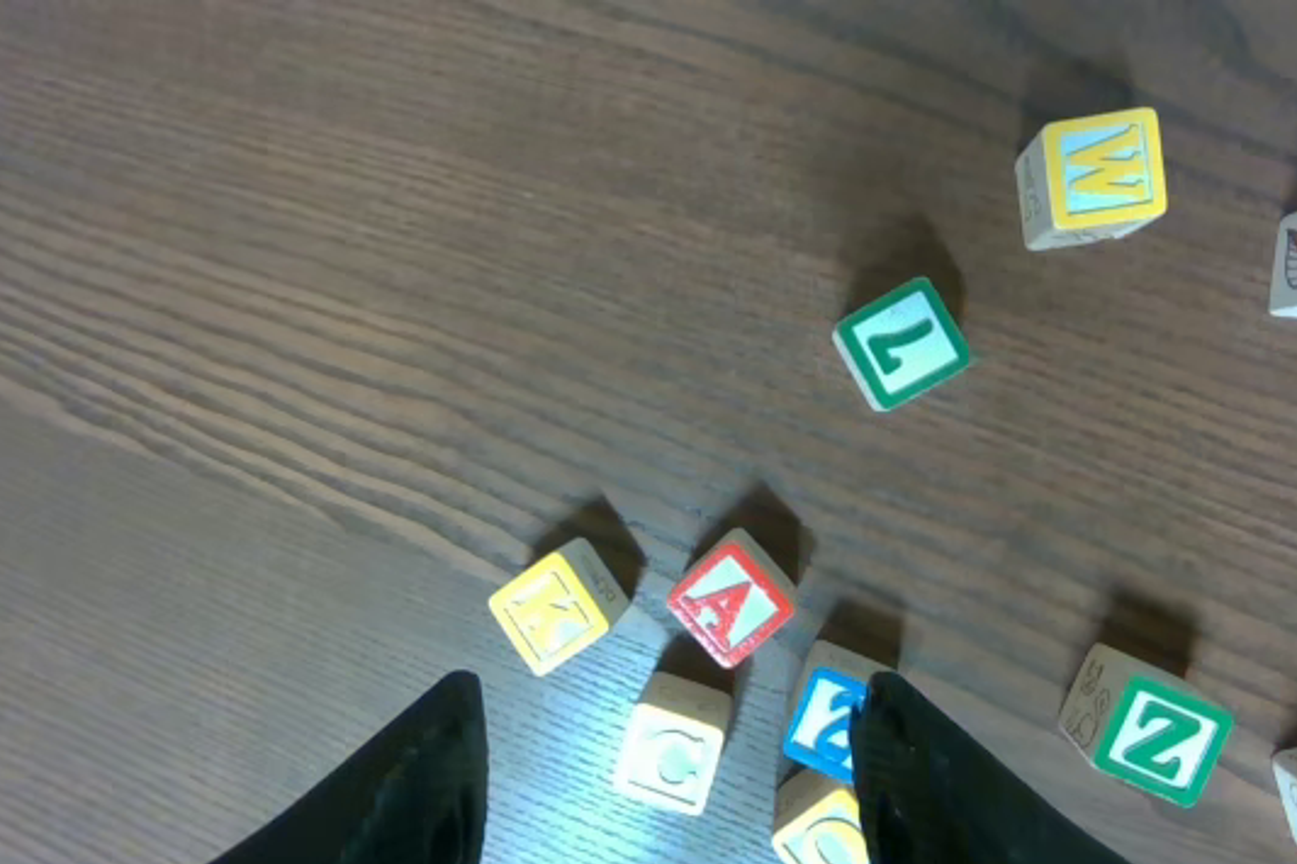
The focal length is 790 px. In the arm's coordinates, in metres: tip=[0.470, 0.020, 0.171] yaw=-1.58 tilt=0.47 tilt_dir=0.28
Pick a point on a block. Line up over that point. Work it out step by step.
Block: at (733, 597)
Going straight down, the gripper lands at: (731, 550)
Error right in the picture ≈ 0.000 m
Error up in the picture ≈ -0.014 m
Picture right, in the arm's axes = (cos(yaw), sin(yaw)) = (cos(-1.58), sin(-1.58)) = (-0.009, -1.000)
Picture up, in the arm's axes = (-sin(yaw), cos(yaw)) = (1.000, -0.009)
Move = error right * picture right + error up * picture up = 0.000 * (-0.009, -1.000) + (-0.014) * (1.000, -0.009) = (-0.014, 0.000) m
New position = tip + move = (0.470, 0.020) + (-0.014, 0.000) = (0.456, 0.020) m
Length of the move = sqrt((-0.014)^2 + 0.000^2) = 0.014 m
Lined up to begin with (within 0.02 m)? 0.014 < 0.02, so yes
